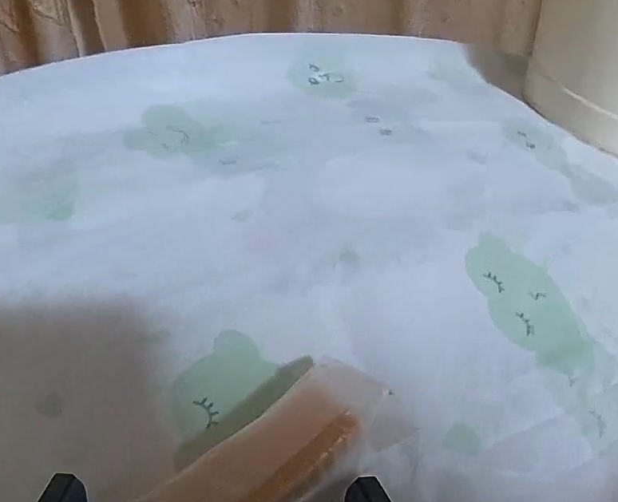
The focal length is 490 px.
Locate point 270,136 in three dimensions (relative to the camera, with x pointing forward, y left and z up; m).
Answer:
(0.259, 0.019, 0.062)

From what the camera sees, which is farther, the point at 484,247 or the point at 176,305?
the point at 484,247

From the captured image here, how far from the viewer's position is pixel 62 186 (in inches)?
8.49

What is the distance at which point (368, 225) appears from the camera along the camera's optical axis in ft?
0.678

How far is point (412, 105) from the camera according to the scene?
0.309 meters

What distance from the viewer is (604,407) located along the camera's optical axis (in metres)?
0.148

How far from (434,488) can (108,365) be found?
106mm

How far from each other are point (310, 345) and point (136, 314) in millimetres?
60

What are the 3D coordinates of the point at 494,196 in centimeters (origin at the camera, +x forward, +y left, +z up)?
(23.8, -9.5, 3.1)

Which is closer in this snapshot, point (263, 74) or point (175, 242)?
point (175, 242)

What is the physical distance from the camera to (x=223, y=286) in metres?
0.173

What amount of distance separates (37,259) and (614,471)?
0.229 metres

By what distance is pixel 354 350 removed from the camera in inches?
6.15

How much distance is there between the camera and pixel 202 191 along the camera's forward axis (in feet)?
0.708

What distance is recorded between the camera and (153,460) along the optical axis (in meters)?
0.120

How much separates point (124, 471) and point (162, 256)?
8.8 cm

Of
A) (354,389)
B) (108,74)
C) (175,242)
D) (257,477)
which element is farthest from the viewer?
(108,74)
